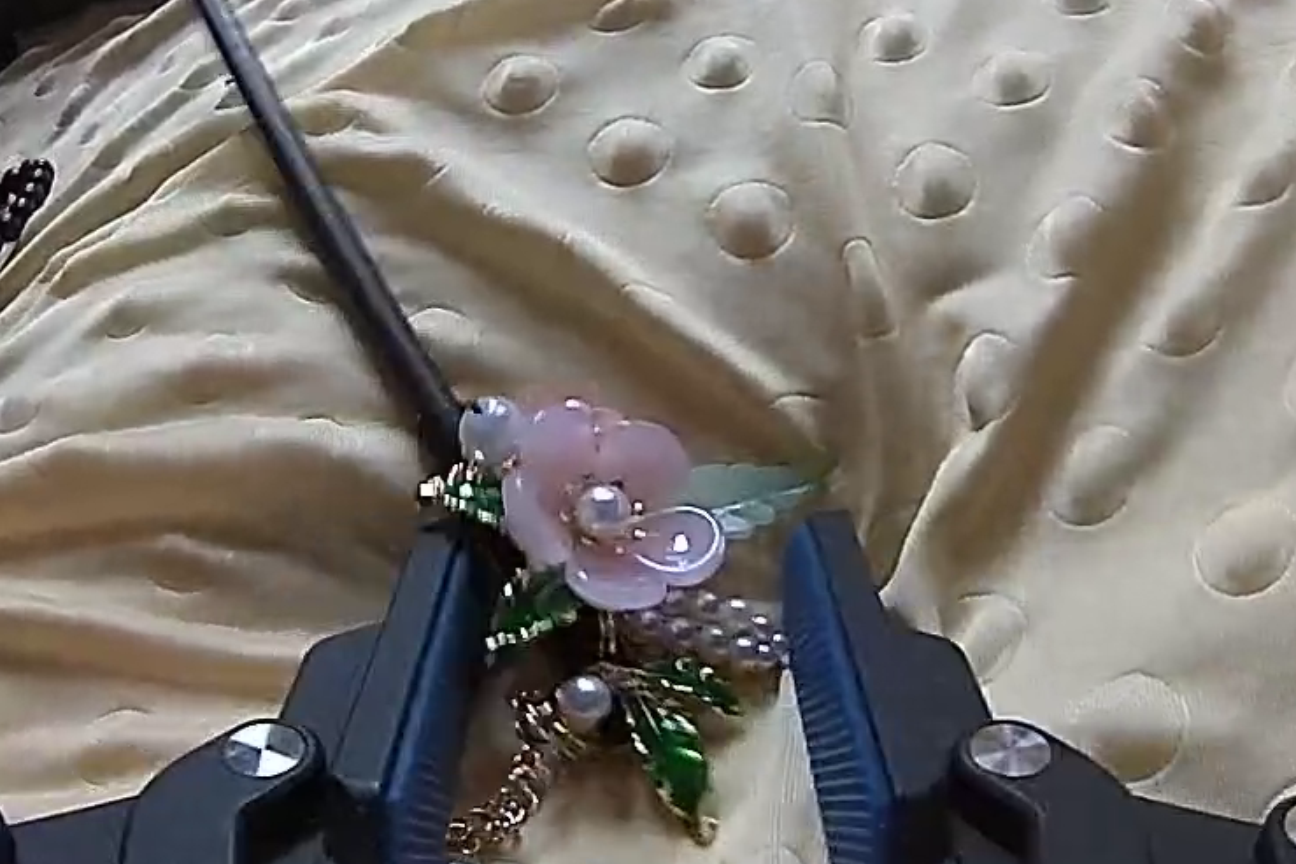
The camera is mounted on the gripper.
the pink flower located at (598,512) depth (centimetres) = 11.2
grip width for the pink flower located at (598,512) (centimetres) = 2.1
